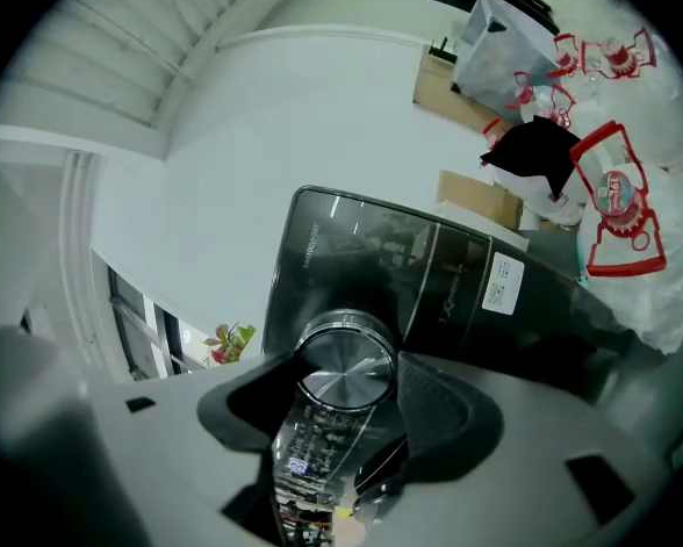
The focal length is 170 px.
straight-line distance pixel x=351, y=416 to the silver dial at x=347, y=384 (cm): 5.2
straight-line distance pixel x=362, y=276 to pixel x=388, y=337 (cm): 4.2
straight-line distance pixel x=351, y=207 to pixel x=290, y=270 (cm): 5.6
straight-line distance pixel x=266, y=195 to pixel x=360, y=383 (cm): 97.4
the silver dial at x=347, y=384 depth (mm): 94
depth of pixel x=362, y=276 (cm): 10.7
